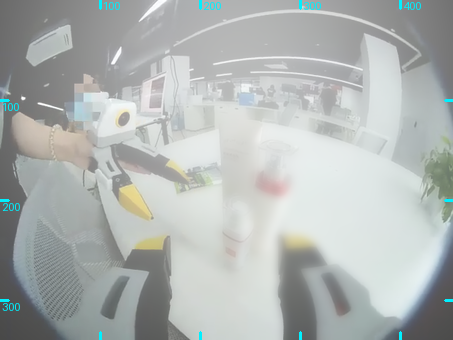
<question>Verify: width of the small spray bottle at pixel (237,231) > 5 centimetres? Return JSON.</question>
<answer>{"result": false}</answer>
